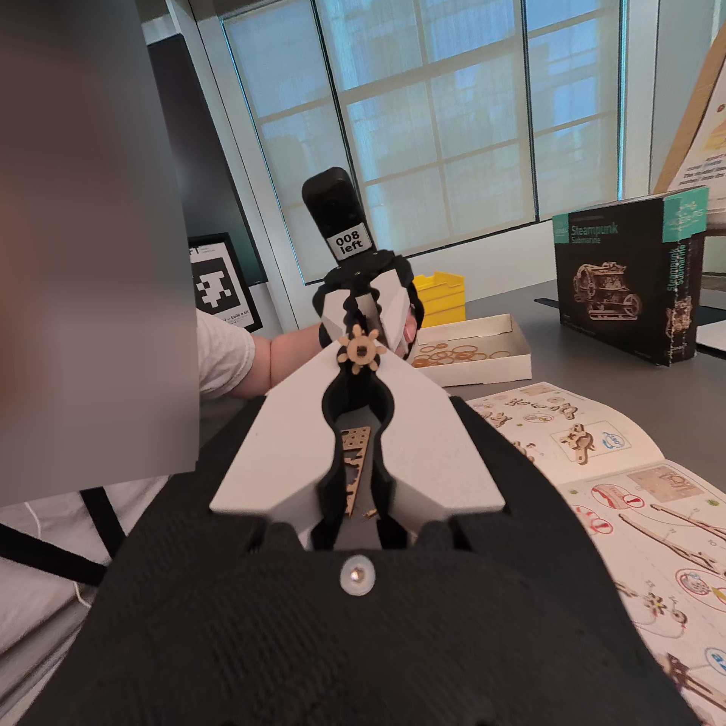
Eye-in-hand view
Prompt: depth check: pixel (x=460, y=226) vs pixel (x=692, y=218), which is farther
Response: pixel (x=460, y=226)

Prompt: Does pixel (x=464, y=150) or the small pale wooden gear-shaped wheel at (x=358, y=351) sit farther from the camera?
Response: pixel (x=464, y=150)

Prompt: depth from camera for pixel (x=478, y=119)
(in metres)
Response: 2.57

